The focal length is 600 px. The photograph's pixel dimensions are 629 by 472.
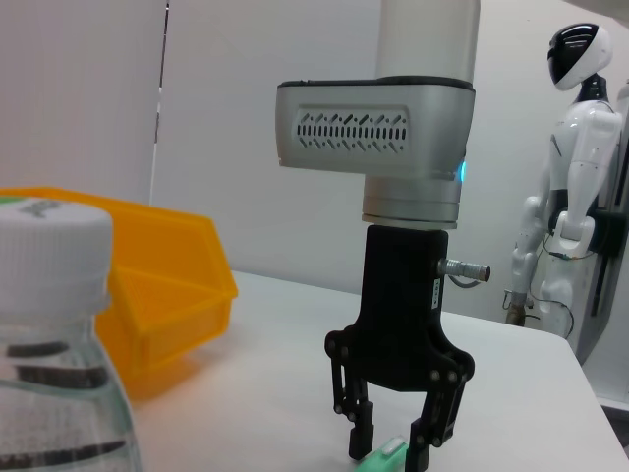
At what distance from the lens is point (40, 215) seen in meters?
0.115

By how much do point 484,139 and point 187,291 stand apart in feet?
6.943

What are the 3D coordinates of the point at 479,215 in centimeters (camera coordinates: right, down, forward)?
(70.3, -9.3, 246.5)

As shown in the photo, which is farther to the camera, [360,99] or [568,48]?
[568,48]

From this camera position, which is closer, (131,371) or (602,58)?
(131,371)

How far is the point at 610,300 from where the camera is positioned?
1.867 m

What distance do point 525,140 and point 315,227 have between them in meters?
1.814

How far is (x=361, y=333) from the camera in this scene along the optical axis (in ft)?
1.113

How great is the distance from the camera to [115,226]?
0.546 metres

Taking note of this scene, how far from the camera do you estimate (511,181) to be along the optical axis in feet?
7.959

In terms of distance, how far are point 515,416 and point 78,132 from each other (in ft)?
1.845

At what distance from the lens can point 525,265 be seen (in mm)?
2248

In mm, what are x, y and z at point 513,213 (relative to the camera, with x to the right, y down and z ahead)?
(833, -100, 2440)

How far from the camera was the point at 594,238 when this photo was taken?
1.804 metres

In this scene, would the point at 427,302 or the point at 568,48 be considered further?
the point at 568,48

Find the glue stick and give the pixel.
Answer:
(382,457)

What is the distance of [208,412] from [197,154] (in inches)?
20.08

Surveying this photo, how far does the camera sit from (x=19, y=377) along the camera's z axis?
0.120 meters
